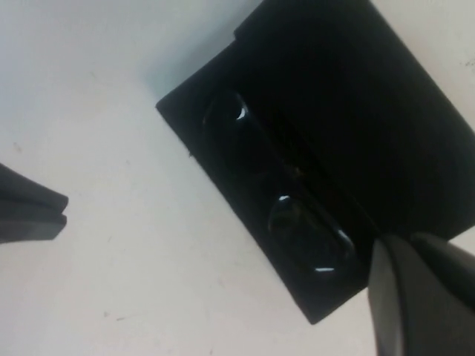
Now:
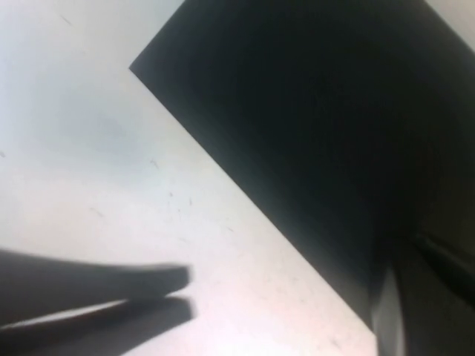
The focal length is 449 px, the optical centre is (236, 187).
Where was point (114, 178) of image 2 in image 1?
[101, 171]
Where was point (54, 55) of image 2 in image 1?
[77, 93]
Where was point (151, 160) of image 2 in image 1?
[130, 161]
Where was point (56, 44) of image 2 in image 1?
[80, 87]
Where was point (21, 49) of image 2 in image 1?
[53, 86]
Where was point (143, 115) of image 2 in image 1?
[131, 133]
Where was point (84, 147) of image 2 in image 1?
[84, 150]
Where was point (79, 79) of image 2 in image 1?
[92, 108]
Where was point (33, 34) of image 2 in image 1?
[65, 78]
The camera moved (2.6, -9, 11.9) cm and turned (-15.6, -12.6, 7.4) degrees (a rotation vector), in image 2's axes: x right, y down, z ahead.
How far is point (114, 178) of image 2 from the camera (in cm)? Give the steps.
Same point in image 1: (101, 171)
Lens distortion: small
Corrected for the turn = (101, 171) rotated by (15.6, 12.6, -7.4) degrees = (192, 59)
Disparity in y = 59 − 178 = -119 px
Pixels from centre = 59 − 187 = -128 px
Depth = (focal length × move down − pixels from centre × move ahead) ÷ disparity = (449 × (-9) − (-128) × 11.9) ÷ (-119) = (-4041 − (-1523.2)) ÷ (-119) = -2517.8 ÷ (-119) = 21.2 cm
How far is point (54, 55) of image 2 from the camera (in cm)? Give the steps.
Same point in image 1: (77, 93)
Lens distortion: small
Corrected for the turn = (77, 93) rotated by (15.6, 12.6, -7.4) degrees = (154, -20)
Disparity in x = 154 − 54 = 100 px
Pixels from centre = 154 − 236 = -82 px
Depth = (focal length × move right − pixels from centre × move ahead) ÷ disparity = (449 × 2.6 − (-82) × 11.9) ÷ 100 = (1167.4 − (-975.8)) ÷ 100 = 2143.2 ÷ 100 = 21.4 cm
